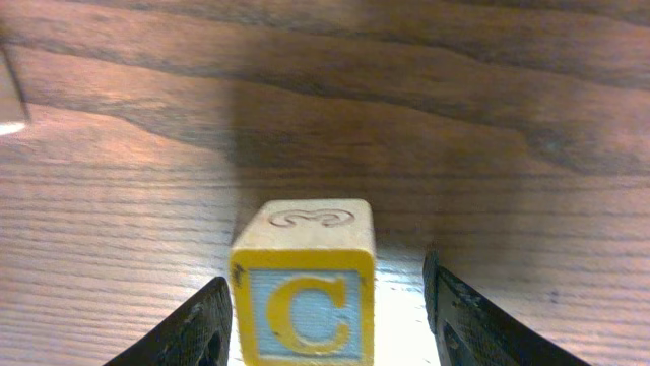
Operator: depth from camera for the surface at 16,214
Answer in inches. Answer in a sentence.
Robot: I'd say 4.1 inches.
Operator: The surface at 317,186 — depth in inches? Tell me briefly.
Robot: About 3.6 inches from the camera.
Operator: Of the surface at 297,280 and the surface at 515,293, which is a longer way from the camera? Tell me briefly.
Robot: The surface at 515,293.
Operator: The surface at 563,271 — depth in inches? Answer in a sentence.
Robot: The depth is 3.6 inches.
Operator: Distance of the surface at 381,77 from the lens in inches? Tell me briefly.
Robot: Roughly 3.3 inches.
Operator: The surface at 635,86 is how far from the camera in inches? Answer in a sentence.
Robot: That's 3.0 inches.
